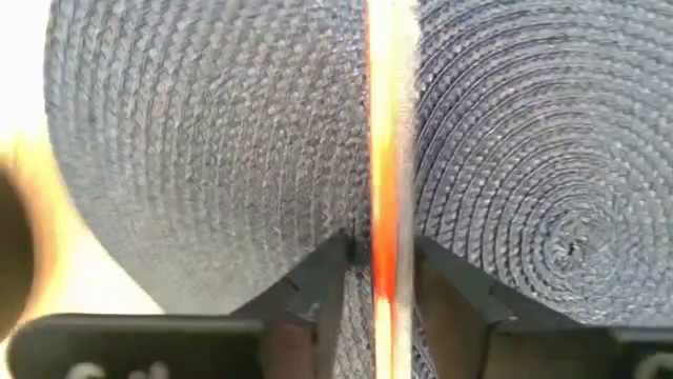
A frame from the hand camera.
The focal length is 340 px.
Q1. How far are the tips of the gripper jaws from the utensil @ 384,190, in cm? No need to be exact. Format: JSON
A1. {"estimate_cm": 2}

